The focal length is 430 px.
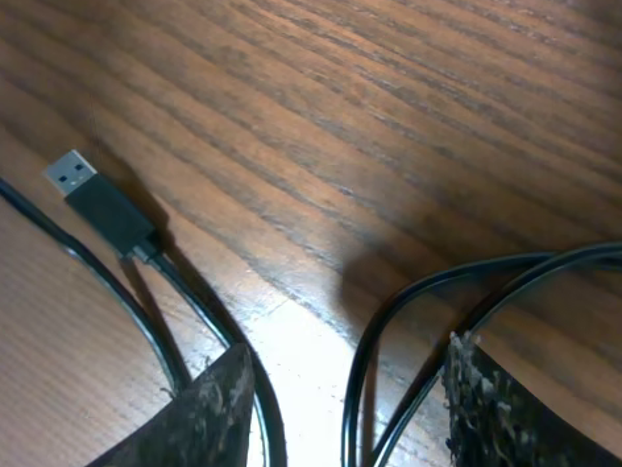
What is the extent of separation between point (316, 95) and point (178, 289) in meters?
0.074

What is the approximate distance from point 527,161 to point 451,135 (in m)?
0.022

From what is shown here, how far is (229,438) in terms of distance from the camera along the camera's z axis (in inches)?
3.19

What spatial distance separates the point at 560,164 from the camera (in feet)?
0.361

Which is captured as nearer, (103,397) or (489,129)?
(489,129)

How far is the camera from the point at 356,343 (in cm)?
12.6

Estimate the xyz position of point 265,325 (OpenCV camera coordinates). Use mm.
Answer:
(-14, 28, 134)

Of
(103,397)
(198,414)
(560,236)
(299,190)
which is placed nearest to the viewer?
(198,414)

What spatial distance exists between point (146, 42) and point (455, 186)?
0.111 meters

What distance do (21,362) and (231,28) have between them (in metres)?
0.138

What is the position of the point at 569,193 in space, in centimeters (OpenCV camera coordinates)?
(6.9, -1.1, 10.9)

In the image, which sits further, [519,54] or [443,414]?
[519,54]

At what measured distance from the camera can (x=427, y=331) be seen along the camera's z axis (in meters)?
0.120

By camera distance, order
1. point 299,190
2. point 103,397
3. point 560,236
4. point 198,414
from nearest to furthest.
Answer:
point 198,414
point 560,236
point 299,190
point 103,397

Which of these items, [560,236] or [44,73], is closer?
[560,236]

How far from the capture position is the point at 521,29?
112 mm

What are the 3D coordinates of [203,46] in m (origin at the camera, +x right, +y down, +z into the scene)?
(-0.034, -0.060, 0.139)

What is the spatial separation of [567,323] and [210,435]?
94 mm

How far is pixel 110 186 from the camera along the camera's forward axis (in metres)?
0.140

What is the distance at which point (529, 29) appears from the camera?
11.2 cm

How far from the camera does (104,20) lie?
149 millimetres

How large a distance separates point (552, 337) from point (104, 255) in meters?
0.142

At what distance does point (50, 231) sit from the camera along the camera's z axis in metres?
0.153
